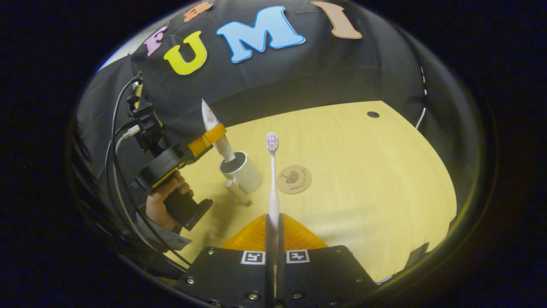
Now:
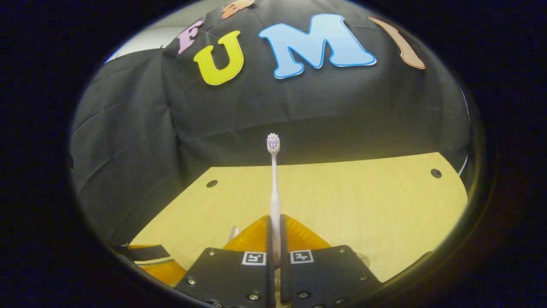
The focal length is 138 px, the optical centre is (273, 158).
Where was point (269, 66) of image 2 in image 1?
[227, 54]
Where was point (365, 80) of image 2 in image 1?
[298, 54]
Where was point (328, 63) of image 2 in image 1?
[269, 47]
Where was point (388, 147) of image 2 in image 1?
[325, 99]
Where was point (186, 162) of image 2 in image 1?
[172, 143]
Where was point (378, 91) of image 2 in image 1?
[309, 60]
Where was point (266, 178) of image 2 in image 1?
[237, 133]
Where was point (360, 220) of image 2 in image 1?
[298, 144]
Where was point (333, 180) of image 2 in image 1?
[282, 125]
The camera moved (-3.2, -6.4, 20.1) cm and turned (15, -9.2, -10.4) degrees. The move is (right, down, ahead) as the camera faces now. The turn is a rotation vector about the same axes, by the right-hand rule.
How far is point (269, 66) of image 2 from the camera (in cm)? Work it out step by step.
In image 1: (227, 54)
Lens distortion: too large to triangulate
Depth: about 40.4 cm
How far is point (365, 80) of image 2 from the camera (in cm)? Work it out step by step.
In image 1: (298, 54)
Lens distortion: too large to triangulate
Depth: about 28.5 cm
